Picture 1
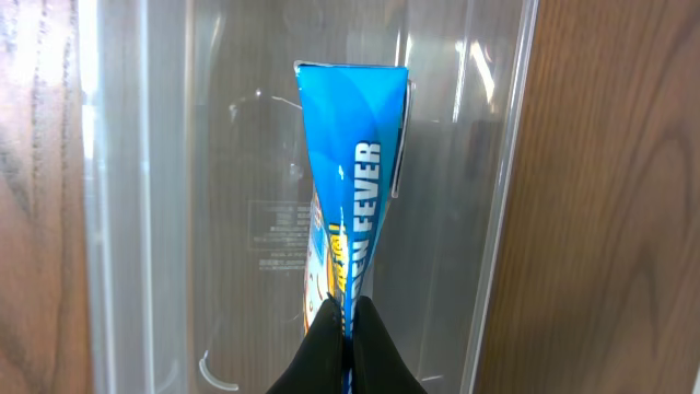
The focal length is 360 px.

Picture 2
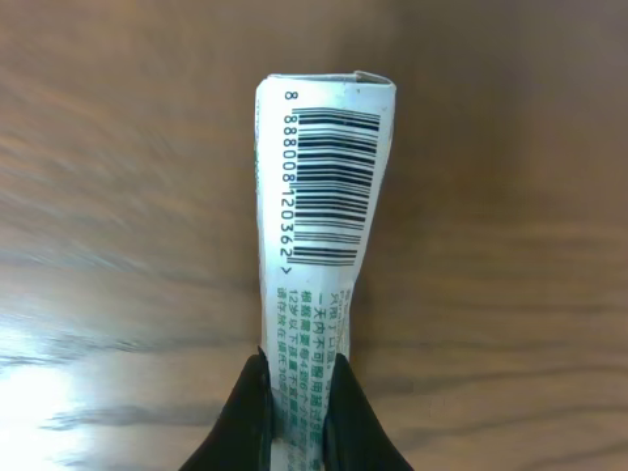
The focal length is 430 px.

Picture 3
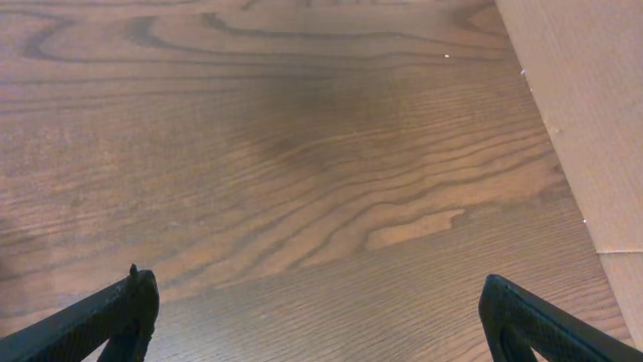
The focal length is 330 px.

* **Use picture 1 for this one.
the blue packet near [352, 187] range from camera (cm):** 8
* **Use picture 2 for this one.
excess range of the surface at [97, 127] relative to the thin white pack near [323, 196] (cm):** 5
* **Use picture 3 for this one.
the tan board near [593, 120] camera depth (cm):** 36
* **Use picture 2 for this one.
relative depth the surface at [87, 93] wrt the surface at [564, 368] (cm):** -4
